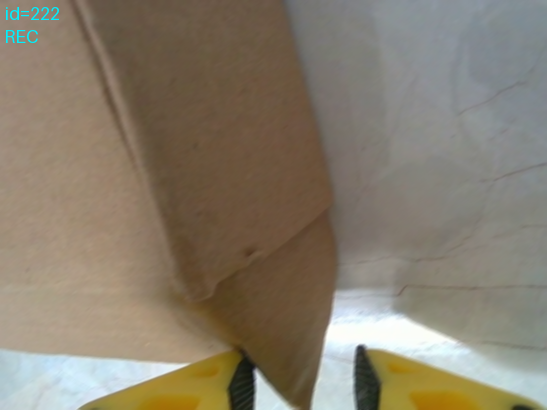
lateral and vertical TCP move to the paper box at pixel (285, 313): left: 0.4 cm / up: 1.7 cm
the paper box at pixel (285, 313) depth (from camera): 8.5 cm
